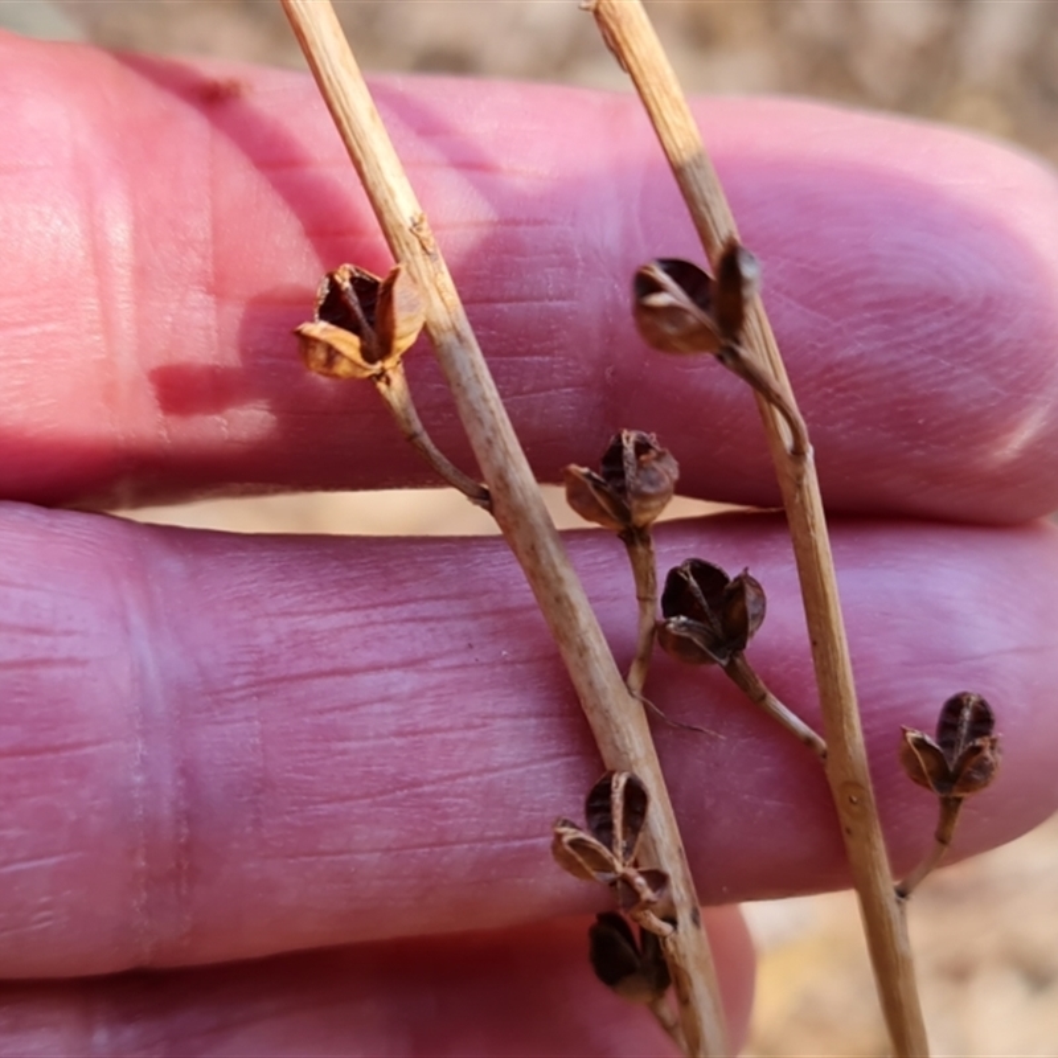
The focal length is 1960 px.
distance camera to the open seed pod seen at [361, 323]: 7.8 centimetres
distance camera to the brown seed capsule seen at [614, 848]: 7.5 centimetres
depth at the dried flower remnant seen at [630, 520]: 7.6 centimetres
Distance (the open seed pod seen at [361, 323], the dried flower remnant seen at [630, 520]): 1.3 centimetres
camera-to-pixel [105, 550] distance: 9.2 centimetres
the dry plant stem seen at [646, 605] distance from viewpoint: 7.9 centimetres
viewer distance to pixel [111, 382]: 9.1 centimetres
pixel [901, 352] distance from viewpoint: 8.8 centimetres
